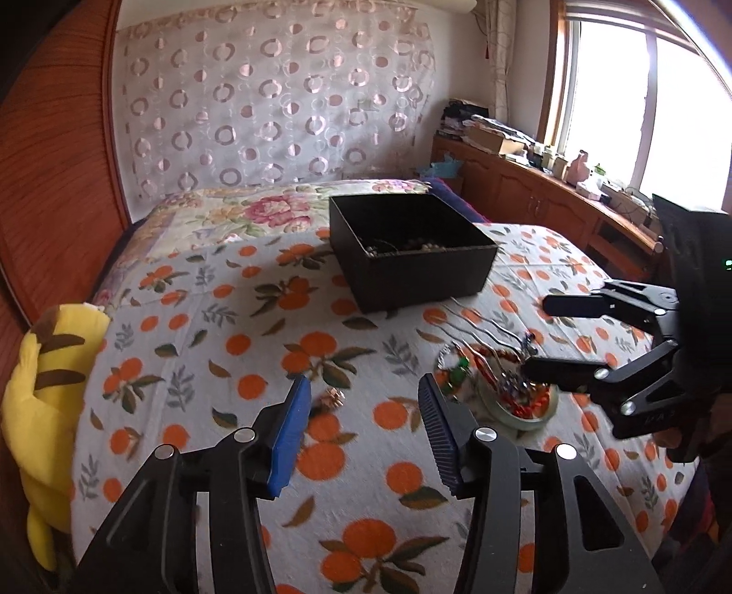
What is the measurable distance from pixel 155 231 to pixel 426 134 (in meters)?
2.03

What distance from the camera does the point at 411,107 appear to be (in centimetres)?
171.0

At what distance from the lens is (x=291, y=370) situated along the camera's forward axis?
187mm

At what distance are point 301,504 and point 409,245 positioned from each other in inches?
10.32

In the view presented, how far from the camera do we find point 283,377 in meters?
0.18

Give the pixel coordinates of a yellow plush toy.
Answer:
[51,379]

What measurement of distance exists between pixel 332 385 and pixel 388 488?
0.08 meters

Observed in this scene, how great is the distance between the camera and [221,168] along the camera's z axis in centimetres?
161.4

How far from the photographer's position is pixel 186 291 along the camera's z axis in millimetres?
239

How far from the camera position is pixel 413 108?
1722 mm

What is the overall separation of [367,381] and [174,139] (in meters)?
2.13

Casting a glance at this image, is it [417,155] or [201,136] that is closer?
[201,136]

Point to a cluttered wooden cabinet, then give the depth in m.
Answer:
[549, 192], 1.166 m

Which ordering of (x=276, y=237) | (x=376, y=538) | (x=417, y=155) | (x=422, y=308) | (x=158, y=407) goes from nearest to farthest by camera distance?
(x=376, y=538) < (x=158, y=407) < (x=422, y=308) < (x=276, y=237) < (x=417, y=155)

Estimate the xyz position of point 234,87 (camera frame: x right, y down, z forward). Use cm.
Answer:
(-86.4, -146.9, 126.0)

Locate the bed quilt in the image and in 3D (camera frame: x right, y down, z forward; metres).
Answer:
[220,366], at (-0.106, 0.040, 0.183)

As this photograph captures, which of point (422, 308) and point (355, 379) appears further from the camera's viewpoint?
point (422, 308)

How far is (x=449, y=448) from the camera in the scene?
0.07 m

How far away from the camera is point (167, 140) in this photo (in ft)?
4.28

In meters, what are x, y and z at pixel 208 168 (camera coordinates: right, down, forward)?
(-1.107, -1.003, 1.576)

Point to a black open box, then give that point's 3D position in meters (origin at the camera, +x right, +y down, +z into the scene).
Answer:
(412,274), at (0.036, -0.028, 0.217)
